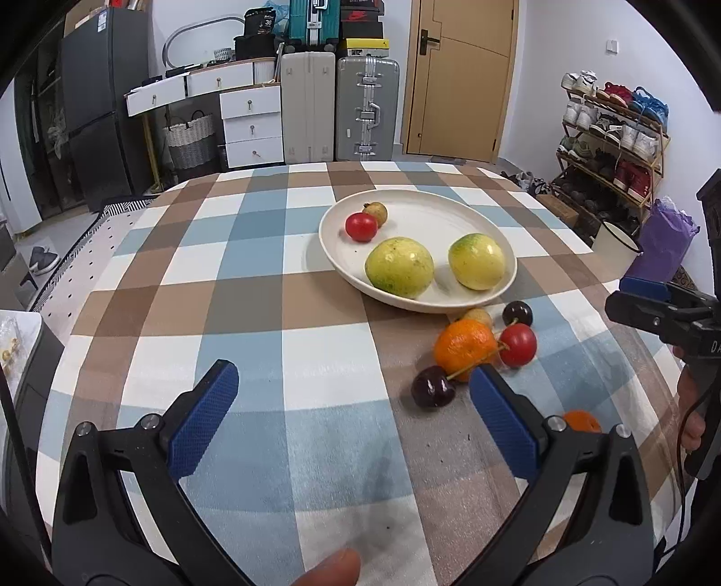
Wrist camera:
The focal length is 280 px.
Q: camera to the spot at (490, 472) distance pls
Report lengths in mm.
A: 142
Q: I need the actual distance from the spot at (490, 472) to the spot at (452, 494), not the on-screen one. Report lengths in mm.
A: 33
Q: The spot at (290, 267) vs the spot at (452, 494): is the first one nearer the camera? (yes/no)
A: no
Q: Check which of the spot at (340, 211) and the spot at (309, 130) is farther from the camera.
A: spot at (309, 130)
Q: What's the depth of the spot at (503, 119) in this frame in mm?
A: 2294
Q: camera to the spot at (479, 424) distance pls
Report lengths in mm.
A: 172
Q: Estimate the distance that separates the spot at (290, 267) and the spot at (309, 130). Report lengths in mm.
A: 1981
